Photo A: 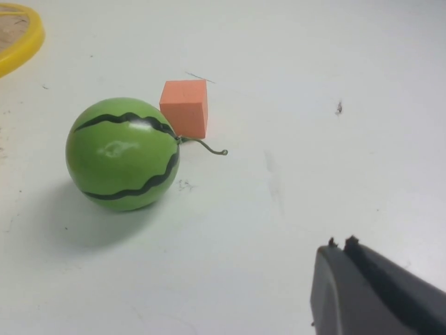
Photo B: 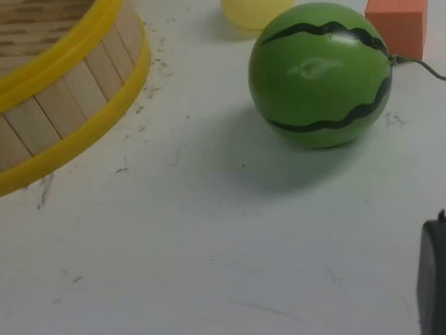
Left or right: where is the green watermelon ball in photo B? right
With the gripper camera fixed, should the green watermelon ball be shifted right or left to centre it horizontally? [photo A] right
